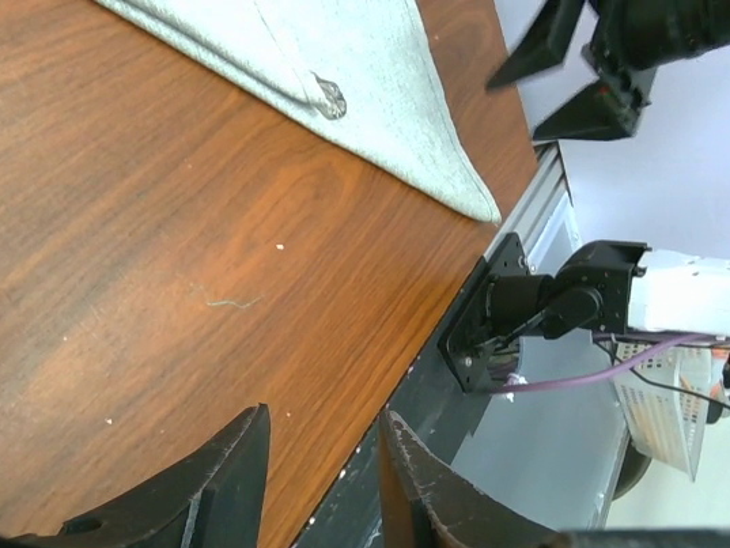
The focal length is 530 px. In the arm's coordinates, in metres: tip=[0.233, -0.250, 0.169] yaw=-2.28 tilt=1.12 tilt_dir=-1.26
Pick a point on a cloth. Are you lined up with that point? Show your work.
Cloth: at (344, 67)
Spot straight below the gripper: (88, 387)
Error right in the image ≈ 0.177 m
Error up in the image ≈ 0.230 m
Image right, in the arm's axes = (cos(yaw), sin(yaw)) = (cos(-2.28), sin(-2.28)) = (-0.651, -0.759)
Image up, in the arm's axes = (-sin(yaw), cos(yaw)) = (0.759, -0.651)
Move = error right · image right + error up · image up = 0.177 · (-0.651, -0.759) + 0.230 · (0.759, -0.651) = (0.059, -0.284) m
Goal = tip + move = (0.233, -0.250) + (0.059, -0.284) = (0.292, -0.534) m
Distance to move = √(0.059² + (-0.284)²) = 0.290 m
Lined up (within 0.02 m)? 0.290 ≥ 0.02, so no
